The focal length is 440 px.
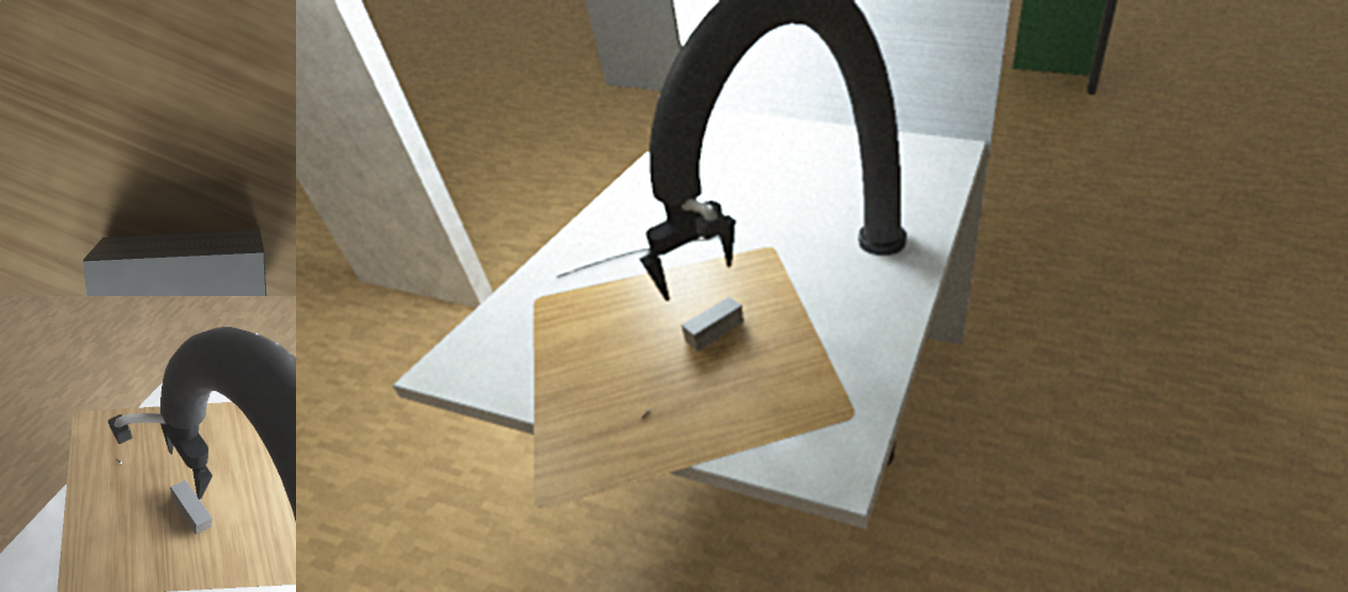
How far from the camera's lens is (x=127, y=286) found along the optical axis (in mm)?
236

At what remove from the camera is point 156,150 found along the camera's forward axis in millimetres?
261

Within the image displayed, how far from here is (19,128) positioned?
27.5 cm

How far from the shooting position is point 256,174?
0.252 meters

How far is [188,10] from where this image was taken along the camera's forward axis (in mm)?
247
